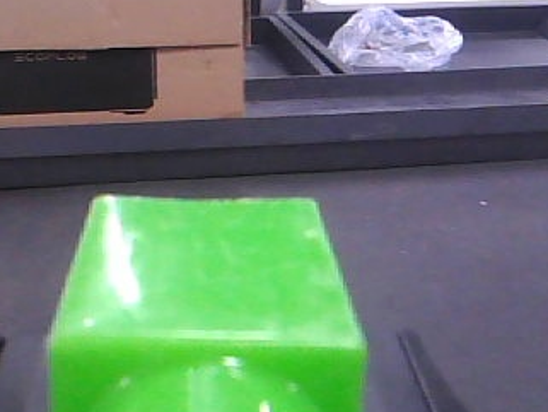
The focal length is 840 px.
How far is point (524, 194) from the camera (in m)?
0.949
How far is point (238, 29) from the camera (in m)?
0.945
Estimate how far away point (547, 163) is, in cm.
103.4
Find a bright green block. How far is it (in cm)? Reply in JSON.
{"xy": [210, 353], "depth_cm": 8.6}
